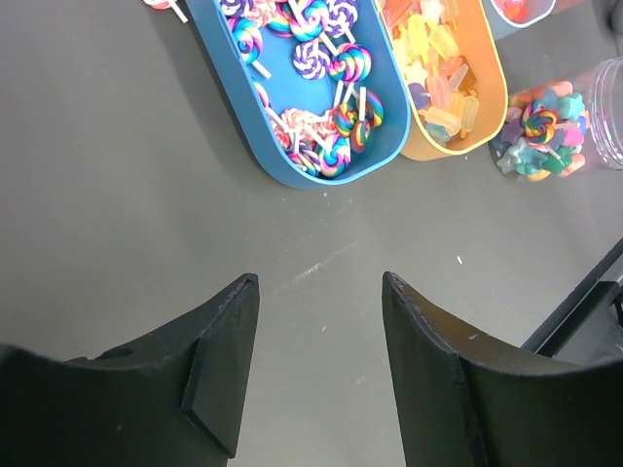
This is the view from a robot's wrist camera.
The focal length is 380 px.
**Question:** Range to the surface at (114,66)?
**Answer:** Seen from the camera, the surface at (114,66) lies at a depth of 20.3 cm.

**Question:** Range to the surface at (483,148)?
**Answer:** Seen from the camera, the surface at (483,148) lies at a depth of 34.6 cm.

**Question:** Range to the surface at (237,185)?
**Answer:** Seen from the camera, the surface at (237,185) lies at a depth of 23.6 cm.

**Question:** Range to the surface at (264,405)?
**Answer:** Seen from the camera, the surface at (264,405) lies at a depth of 24.5 cm.

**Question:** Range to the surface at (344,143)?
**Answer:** Seen from the camera, the surface at (344,143) lies at a depth of 24.6 cm.

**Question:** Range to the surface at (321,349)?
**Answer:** Seen from the camera, the surface at (321,349) lies at a depth of 26.5 cm.

